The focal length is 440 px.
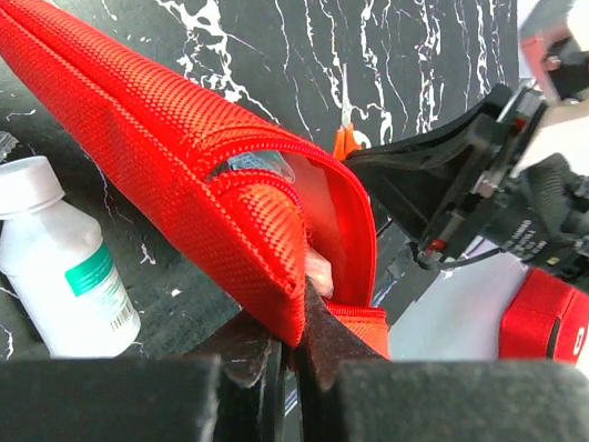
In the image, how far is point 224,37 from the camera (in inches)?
10.88

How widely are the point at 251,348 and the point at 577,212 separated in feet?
0.70

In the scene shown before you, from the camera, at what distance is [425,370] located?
33mm

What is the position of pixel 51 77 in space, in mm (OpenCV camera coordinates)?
(-63, -38, 113)

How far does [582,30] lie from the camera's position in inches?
6.66

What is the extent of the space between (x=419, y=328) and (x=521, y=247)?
0.34 m

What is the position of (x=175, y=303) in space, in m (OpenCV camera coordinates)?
(-0.079, 0.055, 0.288)

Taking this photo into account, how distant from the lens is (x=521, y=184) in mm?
230

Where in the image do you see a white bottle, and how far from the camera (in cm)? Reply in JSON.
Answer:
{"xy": [60, 267], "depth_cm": 18.9}

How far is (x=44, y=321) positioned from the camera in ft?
0.64

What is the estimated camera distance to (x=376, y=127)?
409 millimetres

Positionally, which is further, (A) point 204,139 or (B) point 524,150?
(B) point 524,150

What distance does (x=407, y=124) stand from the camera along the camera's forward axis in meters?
0.45

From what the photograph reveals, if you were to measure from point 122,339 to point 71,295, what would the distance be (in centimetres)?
3.8

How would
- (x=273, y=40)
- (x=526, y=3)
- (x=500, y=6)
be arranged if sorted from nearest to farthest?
(x=273, y=40) < (x=500, y=6) < (x=526, y=3)

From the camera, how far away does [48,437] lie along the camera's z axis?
1.18 inches

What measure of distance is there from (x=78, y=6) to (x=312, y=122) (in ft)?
0.60

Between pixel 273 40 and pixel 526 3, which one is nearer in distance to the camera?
pixel 273 40

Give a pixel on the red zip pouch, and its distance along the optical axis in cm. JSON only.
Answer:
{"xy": [171, 156], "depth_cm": 9.7}
